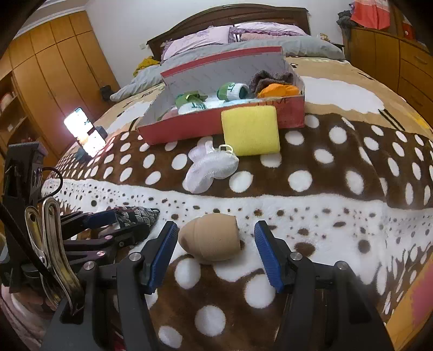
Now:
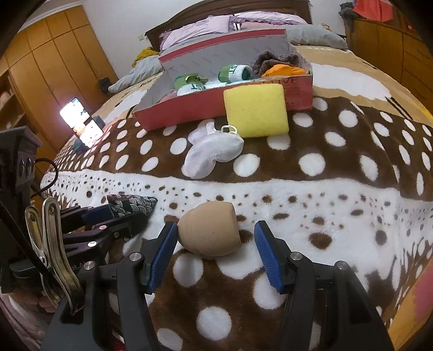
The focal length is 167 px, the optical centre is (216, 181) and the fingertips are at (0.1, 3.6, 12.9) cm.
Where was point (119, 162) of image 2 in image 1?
[123, 174]
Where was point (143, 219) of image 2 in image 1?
[146, 229]
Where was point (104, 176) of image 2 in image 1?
[108, 187]
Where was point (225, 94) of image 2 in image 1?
[223, 115]
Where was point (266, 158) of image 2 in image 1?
[259, 175]
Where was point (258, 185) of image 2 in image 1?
[251, 200]
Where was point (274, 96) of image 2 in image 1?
[268, 118]
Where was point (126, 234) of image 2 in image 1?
[130, 243]
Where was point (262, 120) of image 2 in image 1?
[256, 140]
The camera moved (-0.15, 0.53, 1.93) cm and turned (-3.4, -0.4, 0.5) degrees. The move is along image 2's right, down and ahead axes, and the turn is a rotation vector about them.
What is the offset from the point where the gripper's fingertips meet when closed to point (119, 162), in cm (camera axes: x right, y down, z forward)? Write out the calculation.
Match in image 1: (123, 174)
Lens distortion: too large to triangulate
Depth by eye ≈ 23.5 cm
Right of the camera ≈ -15.6 cm
Down from the camera ≈ -3.0 cm
From the fingertips = (right, down, depth) − fingertips = (-15.6, -3.0, 23.5) − (0.1, 3.6, 12.9) = (-15.7, -6.6, 10.6) cm
Between the fingers? no
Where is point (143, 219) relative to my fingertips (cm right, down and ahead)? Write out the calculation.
Match in image 1: (146, 229)
Lens distortion: small
Without the rotation = (146, 229) rotated by (3.4, 0.4, -0.5) degrees = (149, 219)
Shift in x = 149 − 143 = 6 px, too small to triangulate
Depth by eye ≈ 14.7 cm
Right of the camera ≈ -7.1 cm
Down from the camera ≈ 3.7 cm
From the fingertips = (right, down, depth) − fingertips = (-7.1, 3.7, 14.7) − (0.1, 3.6, 12.9) = (-7.2, 0.1, 1.8) cm
Between the fingers? no
